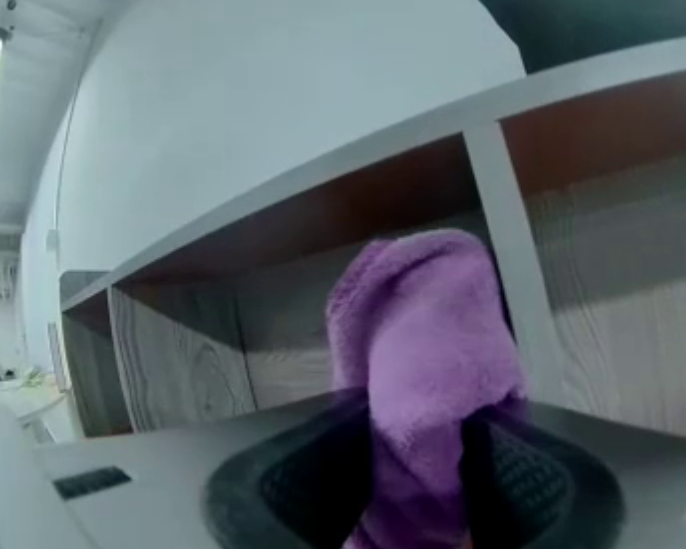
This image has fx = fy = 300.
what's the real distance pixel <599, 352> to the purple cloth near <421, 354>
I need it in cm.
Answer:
17.1cm
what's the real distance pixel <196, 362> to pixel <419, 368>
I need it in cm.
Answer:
28.5cm
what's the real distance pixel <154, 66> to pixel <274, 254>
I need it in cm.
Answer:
63.4cm
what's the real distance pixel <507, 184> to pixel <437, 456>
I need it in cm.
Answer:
8.7cm
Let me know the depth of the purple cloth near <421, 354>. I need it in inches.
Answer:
3.5in
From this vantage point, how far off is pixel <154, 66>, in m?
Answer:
0.543m
